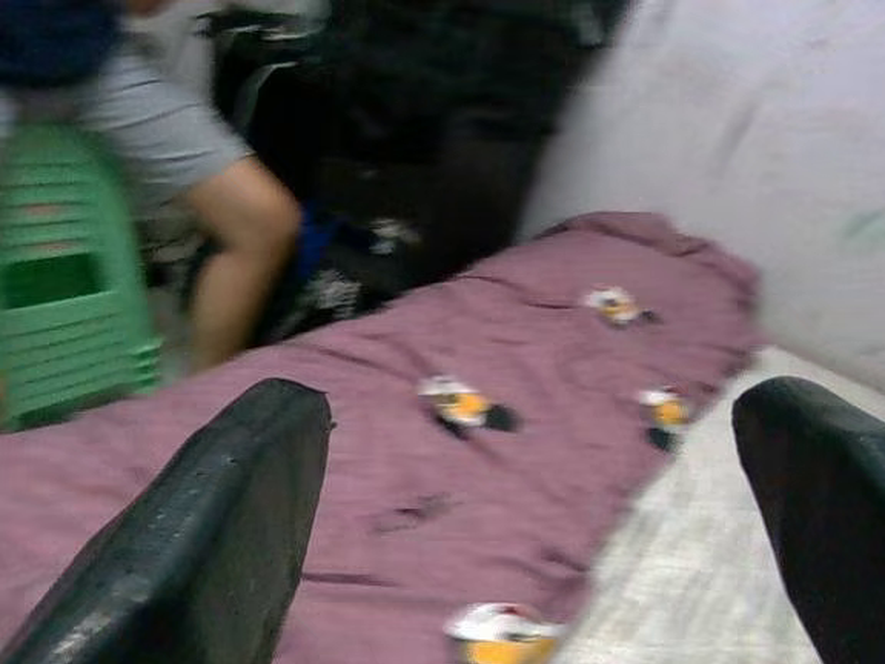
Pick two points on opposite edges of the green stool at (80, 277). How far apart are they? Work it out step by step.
Real size ≈ 45.7 cm
Edges: (80, 132), (80, 405)
Size in the image = 405 - 132 = 273 px
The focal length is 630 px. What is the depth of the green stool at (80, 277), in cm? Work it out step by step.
Depth = focal length × real size / size in the image = 630 × 45.7 / 273 = 105.5 cm
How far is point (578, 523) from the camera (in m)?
0.629
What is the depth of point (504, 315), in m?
0.997
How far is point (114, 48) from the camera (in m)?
0.902
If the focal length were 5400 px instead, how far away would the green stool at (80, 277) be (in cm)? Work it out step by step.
Depth = focal length × real size / size in the image = 5400 × 45.7 / 273 = 904.0 cm
